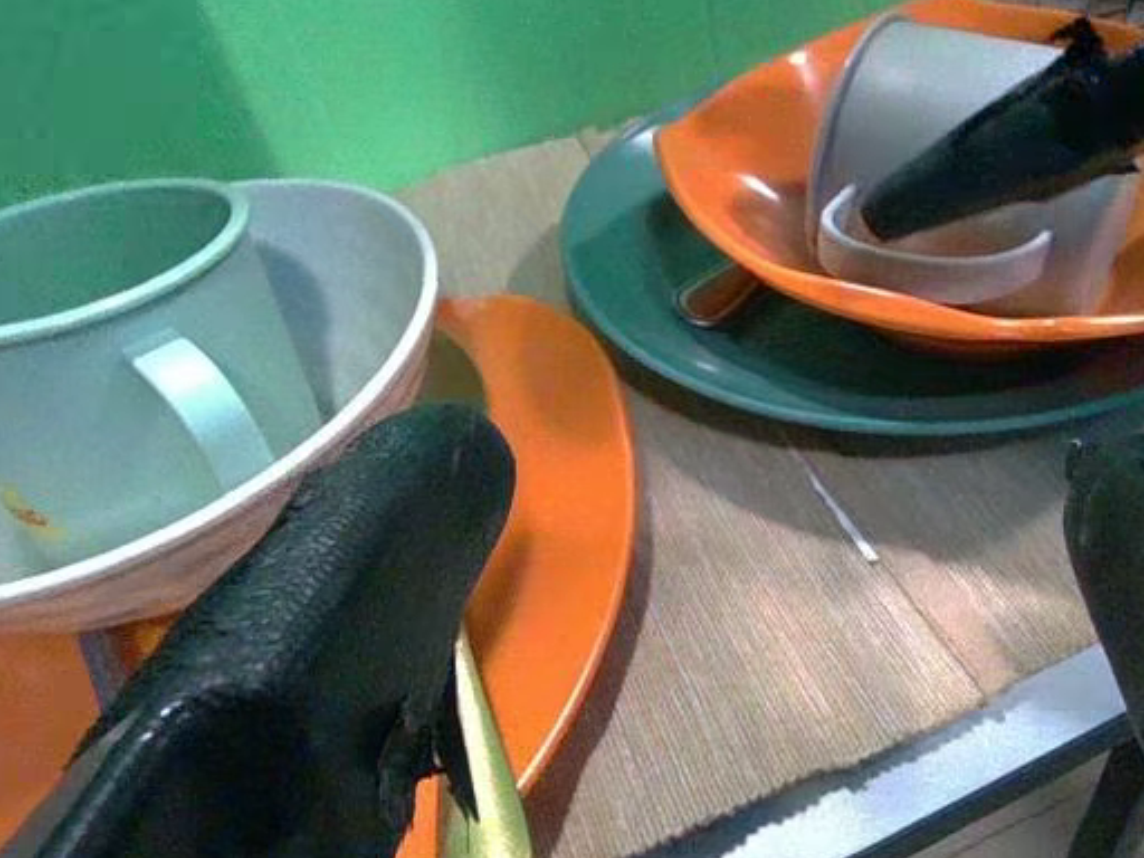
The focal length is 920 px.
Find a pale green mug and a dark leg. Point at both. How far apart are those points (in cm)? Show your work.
Pale green mug: at (144, 378), depth ≈ 18.9 cm
Dark leg: at (1127, 801), depth ≈ 46.8 cm
Gap in the image plane ≈ 39.7 cm
Depth gap = 46.8 − 18.9 = 27.9 cm
Straight-line distance = √(gap in the image plane² + depth gap²) = √(39.7² + 27.9²) = 48.5 cm
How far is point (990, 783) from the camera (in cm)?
19.3
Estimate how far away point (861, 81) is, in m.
0.253
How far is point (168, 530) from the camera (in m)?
0.174
